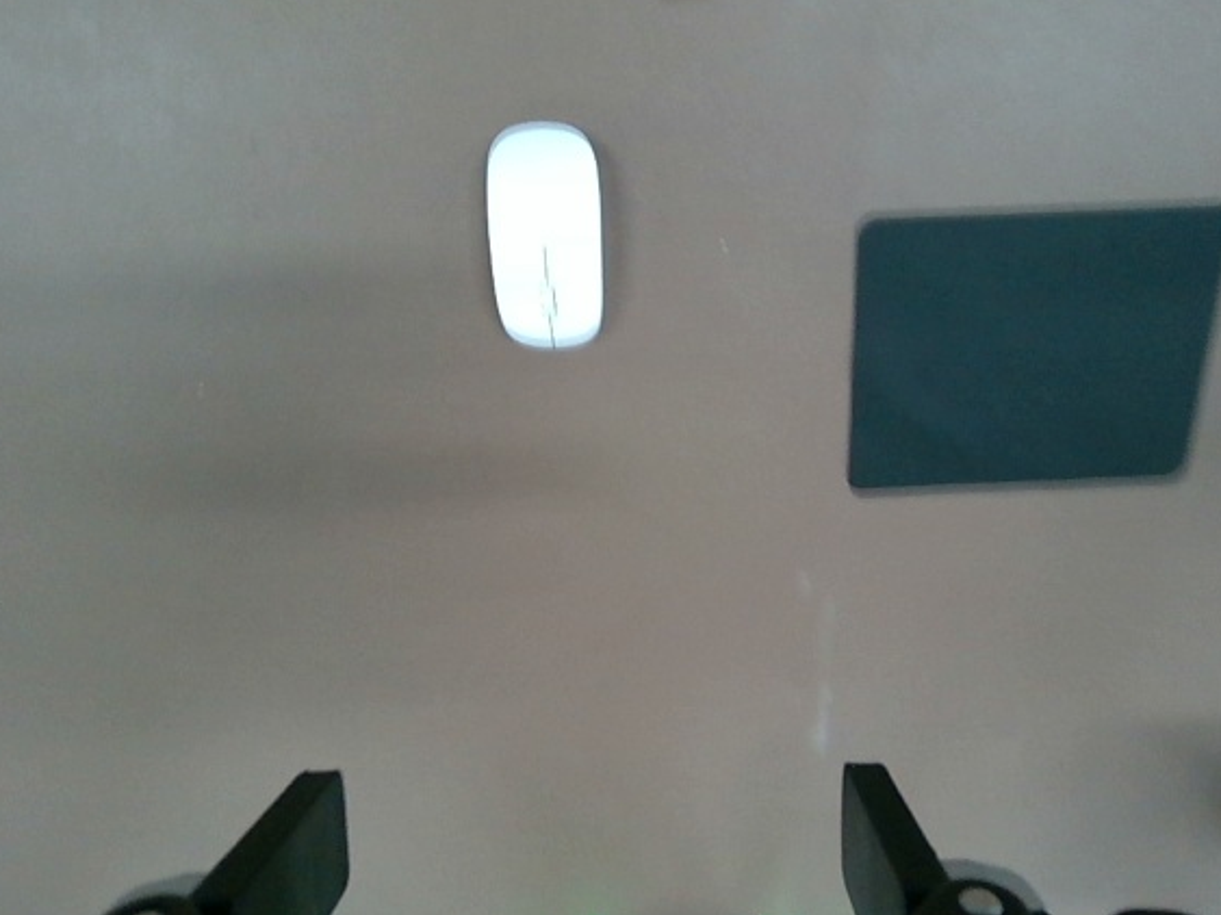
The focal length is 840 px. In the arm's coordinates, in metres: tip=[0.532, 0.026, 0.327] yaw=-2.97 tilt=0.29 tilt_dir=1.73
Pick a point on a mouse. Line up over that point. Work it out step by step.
Mouse: pixel (541, 172)
Where the gripper would land: (631, 355)
Error right in the image ≈ -0.043 m
Error up in the image ≈ 0.100 m
Image right, in the arm's axes = (cos(yaw), sin(yaw)) = (cos(-2.97), sin(-2.97)) = (-0.985, -0.171)
Image up, in the arm's axes = (-sin(yaw), cos(yaw)) = (0.171, -0.985)
Move = error right × image right + error up × image up = -0.043 × (-0.985, -0.171) + 0.100 × (0.171, -0.985) = (0.059, -0.091) m
New position = tip + move = (0.532, 0.026) + (0.059, -0.091) = (0.591, -0.065) m
Distance to move = √(0.059² + (-0.091)²) = 0.108 m
Lined up before moving (within 0.02 m)? 0.108 ≥ 0.02, so no
